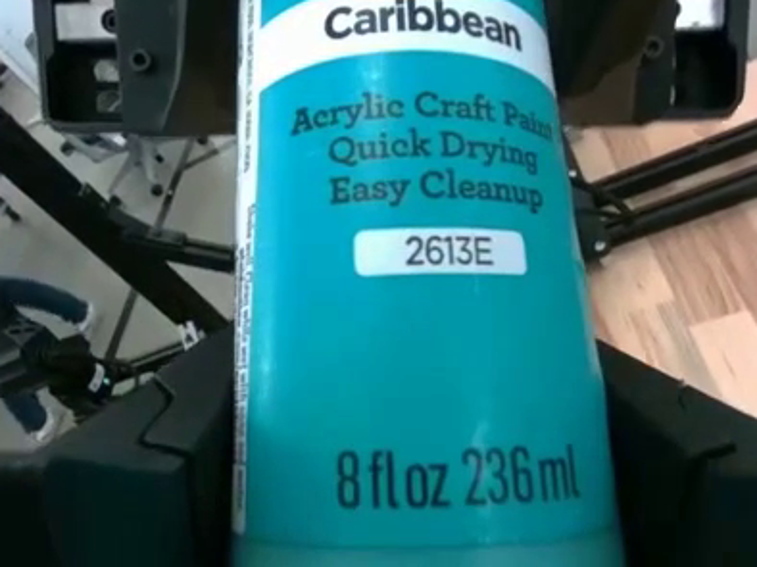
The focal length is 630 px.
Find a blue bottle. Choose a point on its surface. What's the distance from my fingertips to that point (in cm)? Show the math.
Where the fingertips would meet: pixel (398, 330), depth ≈ 10.9 cm
Blue bottle: pixel (425, 458), depth ≈ 5.8 cm
Forward = object depth − fingertip depth = 5.8 − 10.9 = -5.1 cm
Right of the fingertips ≈ -0.2 cm
Down from the fingertips ≈ 0.3 cm
Distance = √(forward² + right² + down²) = √((-5.1)² + (-0.2)² + 0.3²) = 5.1 cm
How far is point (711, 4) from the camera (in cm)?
16.2
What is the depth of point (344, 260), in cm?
6.4
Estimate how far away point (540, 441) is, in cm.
6.1
